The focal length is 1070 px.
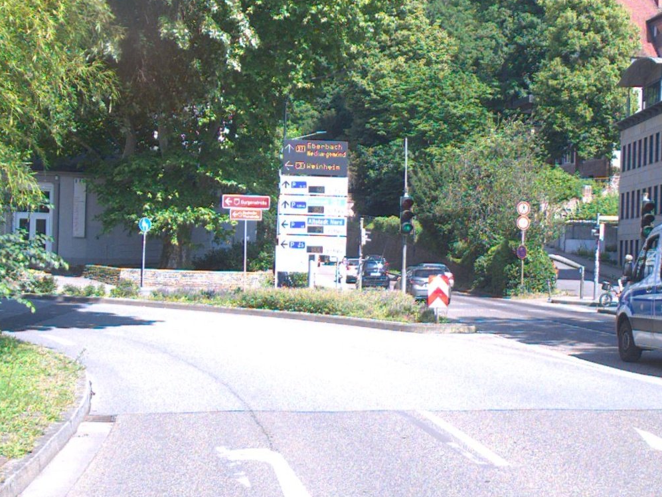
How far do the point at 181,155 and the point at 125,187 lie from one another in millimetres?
4591

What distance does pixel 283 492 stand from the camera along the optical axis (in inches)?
284

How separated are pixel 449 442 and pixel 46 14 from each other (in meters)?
8.34

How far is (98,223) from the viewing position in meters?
59.5

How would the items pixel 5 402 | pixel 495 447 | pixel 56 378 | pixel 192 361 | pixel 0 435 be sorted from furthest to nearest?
pixel 192 361
pixel 56 378
pixel 5 402
pixel 495 447
pixel 0 435

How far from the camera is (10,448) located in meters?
7.77

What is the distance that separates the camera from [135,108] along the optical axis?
77.5ft

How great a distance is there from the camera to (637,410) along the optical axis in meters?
11.4

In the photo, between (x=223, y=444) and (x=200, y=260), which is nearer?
(x=223, y=444)

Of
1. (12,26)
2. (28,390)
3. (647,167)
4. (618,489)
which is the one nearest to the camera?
(618,489)

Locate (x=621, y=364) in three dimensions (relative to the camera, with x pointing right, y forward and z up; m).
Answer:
(4.78, 17.60, -1.81)

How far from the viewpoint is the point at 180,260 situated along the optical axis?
2182 inches

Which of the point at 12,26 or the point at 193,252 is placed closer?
the point at 12,26

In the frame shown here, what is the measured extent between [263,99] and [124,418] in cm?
4319

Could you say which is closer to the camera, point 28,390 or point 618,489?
point 618,489

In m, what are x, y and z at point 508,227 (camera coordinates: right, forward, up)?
(8.30, 50.11, 0.94)

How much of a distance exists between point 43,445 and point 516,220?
41963 millimetres

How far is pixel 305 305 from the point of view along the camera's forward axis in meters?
30.7

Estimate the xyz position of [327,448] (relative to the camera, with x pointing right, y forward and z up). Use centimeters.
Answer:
(-3, 896, -159)

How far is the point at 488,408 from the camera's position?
37.4 ft

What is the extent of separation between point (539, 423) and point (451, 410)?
1.11m

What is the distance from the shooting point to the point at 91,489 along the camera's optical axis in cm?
727

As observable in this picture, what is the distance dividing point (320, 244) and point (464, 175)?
86.4 feet
